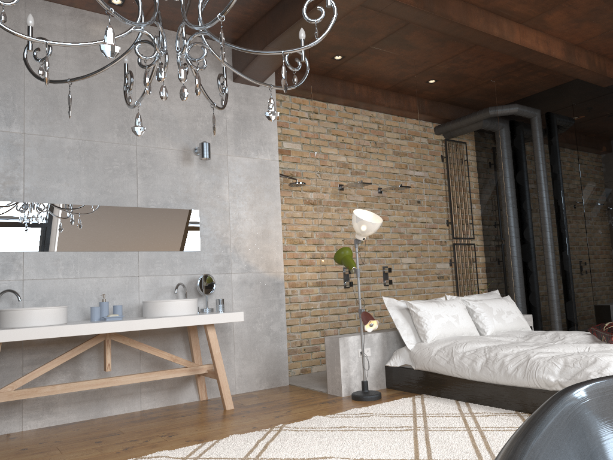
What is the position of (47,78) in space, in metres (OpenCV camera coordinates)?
(-1.01, -0.59, 2.07)

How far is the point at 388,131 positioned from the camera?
215 inches

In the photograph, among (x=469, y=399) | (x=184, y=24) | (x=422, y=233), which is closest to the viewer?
(x=184, y=24)

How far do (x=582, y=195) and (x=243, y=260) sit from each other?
436 cm

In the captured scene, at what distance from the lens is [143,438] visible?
3.52 meters

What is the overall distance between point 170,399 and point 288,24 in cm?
330

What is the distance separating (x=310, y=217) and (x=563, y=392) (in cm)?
454

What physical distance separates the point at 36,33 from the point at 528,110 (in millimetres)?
5560

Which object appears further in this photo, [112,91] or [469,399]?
[112,91]

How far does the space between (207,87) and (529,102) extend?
4.53m

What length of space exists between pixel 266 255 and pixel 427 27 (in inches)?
100

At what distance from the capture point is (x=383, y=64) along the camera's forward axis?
5534 millimetres

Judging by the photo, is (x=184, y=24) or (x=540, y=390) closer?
(x=184, y=24)

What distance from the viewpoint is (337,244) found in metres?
4.92

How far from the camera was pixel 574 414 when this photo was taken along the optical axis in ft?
5.23

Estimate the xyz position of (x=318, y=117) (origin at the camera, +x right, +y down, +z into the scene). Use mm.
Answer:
(115, -1056, 4970)

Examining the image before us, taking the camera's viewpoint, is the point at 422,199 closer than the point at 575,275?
Yes

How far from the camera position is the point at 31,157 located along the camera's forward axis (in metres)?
4.13

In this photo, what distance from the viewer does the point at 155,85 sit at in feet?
15.6

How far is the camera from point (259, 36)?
4.79m

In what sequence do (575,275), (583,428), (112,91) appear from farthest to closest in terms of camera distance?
(575,275), (112,91), (583,428)

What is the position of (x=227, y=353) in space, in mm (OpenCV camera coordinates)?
(-720, 1125, 4855)

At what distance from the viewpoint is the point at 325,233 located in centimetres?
486
